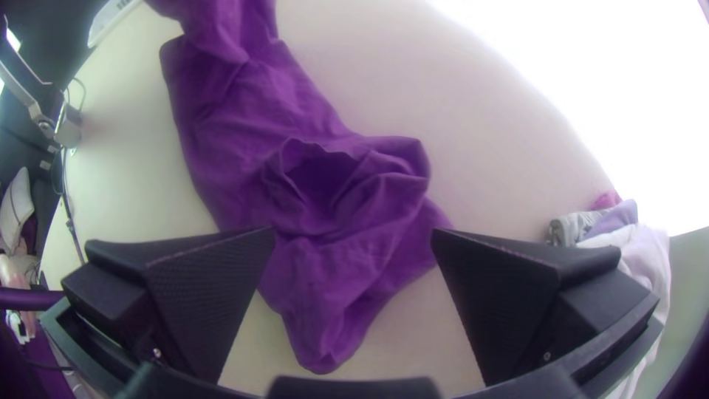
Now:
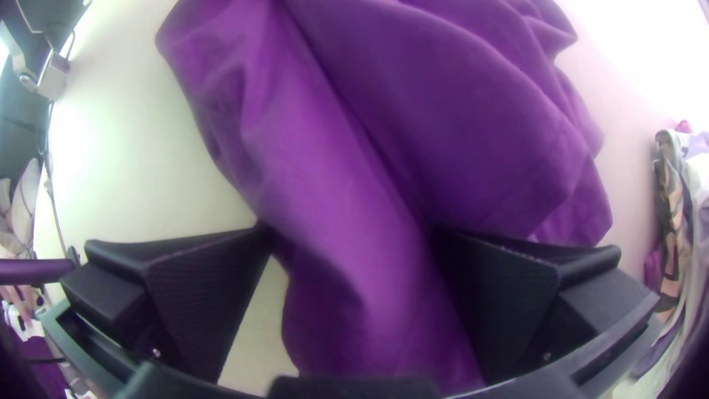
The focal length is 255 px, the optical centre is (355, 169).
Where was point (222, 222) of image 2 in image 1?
hidden
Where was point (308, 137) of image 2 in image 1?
[281, 255]
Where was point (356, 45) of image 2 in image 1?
[303, 211]
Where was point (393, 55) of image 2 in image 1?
[319, 220]
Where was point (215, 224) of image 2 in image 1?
hidden
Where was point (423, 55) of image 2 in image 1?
[332, 222]
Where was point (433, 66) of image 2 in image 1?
[336, 228]
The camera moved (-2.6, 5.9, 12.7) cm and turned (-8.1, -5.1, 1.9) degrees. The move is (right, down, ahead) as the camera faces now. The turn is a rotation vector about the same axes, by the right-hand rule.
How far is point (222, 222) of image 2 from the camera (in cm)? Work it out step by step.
Match in image 1: hidden, so can't triangulate
Depth by eye ≈ 13.1 cm
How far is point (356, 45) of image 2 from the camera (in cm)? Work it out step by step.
Match in image 1: (303, 211)
Lens distortion: too large to triangulate
Depth by eye ≈ 9.8 cm
